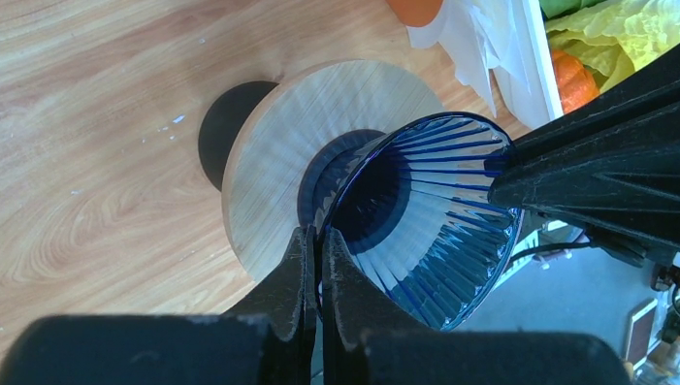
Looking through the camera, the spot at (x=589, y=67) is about 368 mm away.
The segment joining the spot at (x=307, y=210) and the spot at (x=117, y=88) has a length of 166 mm.
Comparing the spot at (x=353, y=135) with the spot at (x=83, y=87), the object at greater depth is the spot at (x=83, y=87).
